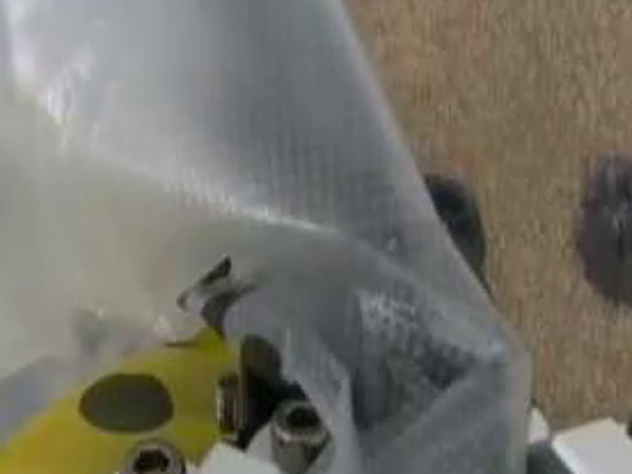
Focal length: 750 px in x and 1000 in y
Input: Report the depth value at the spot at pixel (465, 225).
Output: 16.1 in.
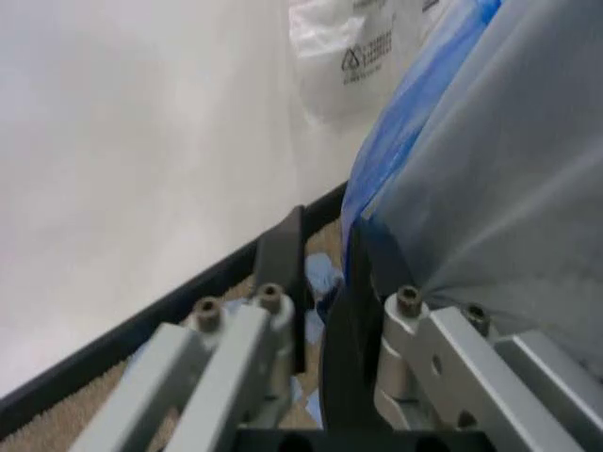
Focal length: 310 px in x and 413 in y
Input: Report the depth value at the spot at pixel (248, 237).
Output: 18.4 in.
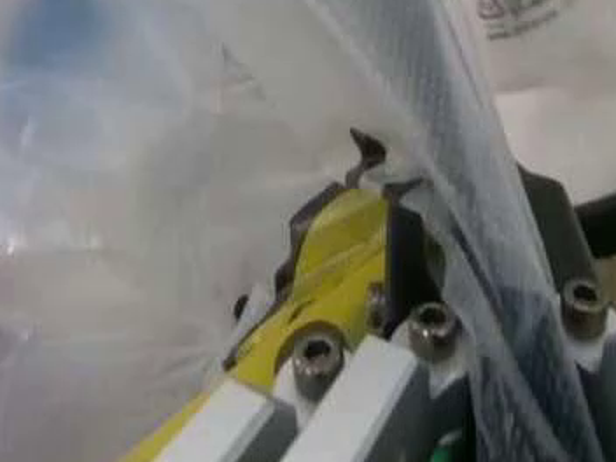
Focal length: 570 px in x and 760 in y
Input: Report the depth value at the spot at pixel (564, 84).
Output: 16.5 in.
